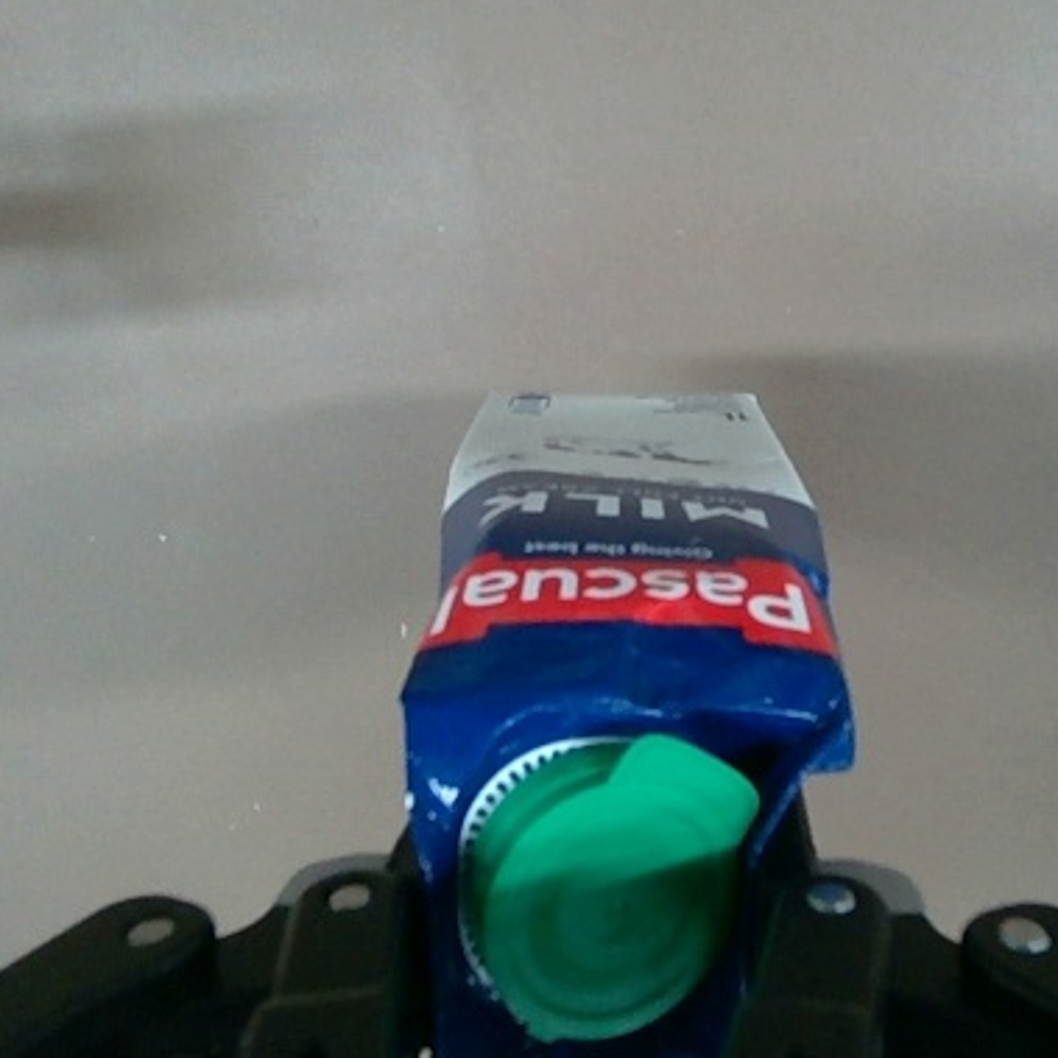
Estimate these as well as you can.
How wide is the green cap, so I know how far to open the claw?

The physical width of the green cap comes out to 35mm.

